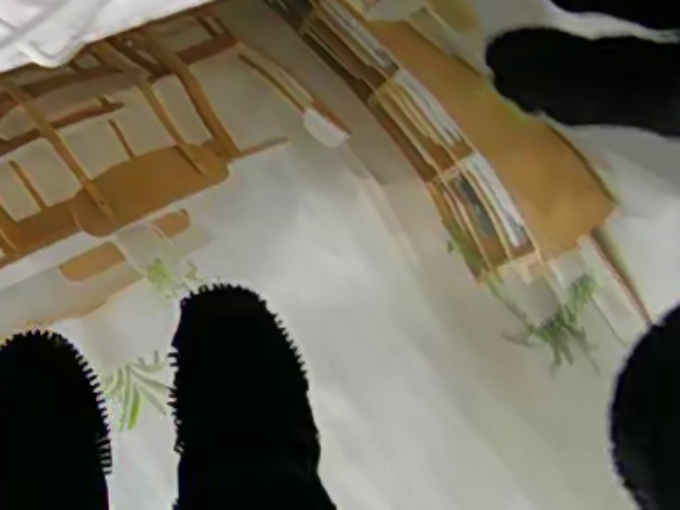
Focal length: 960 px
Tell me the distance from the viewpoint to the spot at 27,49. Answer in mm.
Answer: 542
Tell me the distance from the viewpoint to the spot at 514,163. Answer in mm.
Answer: 1176
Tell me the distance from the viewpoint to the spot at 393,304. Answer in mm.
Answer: 986
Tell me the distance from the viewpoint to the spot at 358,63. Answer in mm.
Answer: 1134
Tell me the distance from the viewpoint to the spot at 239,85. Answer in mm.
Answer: 1007
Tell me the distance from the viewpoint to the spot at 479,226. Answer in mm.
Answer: 1104
